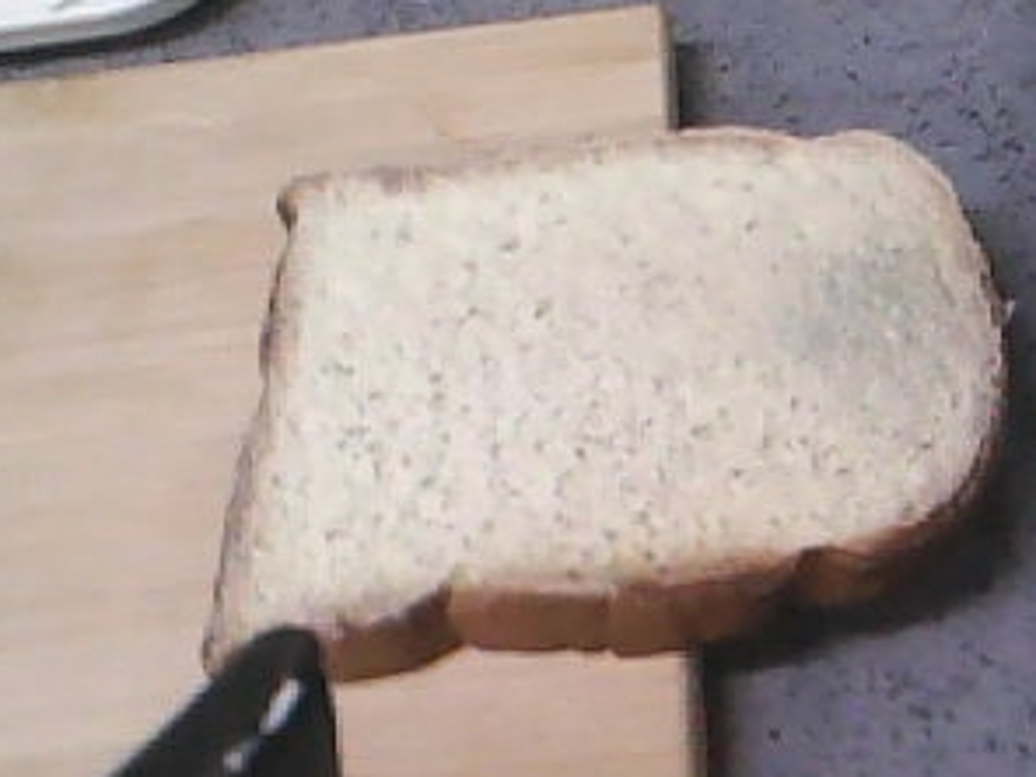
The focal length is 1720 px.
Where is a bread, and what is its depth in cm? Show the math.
Pixel: (617, 393)
Edges: (254, 428), (1004, 362)
Size in pixels = √((1004 - 254)² + (428 - 362)²) = 753 px
True size ≈ 13.5 cm
Depth = focal length × true size / size in pixels = 1720 × 13.5 / 753 = 30.8 cm
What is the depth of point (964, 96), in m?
0.391
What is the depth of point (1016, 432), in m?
0.329
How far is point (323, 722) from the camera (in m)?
0.104
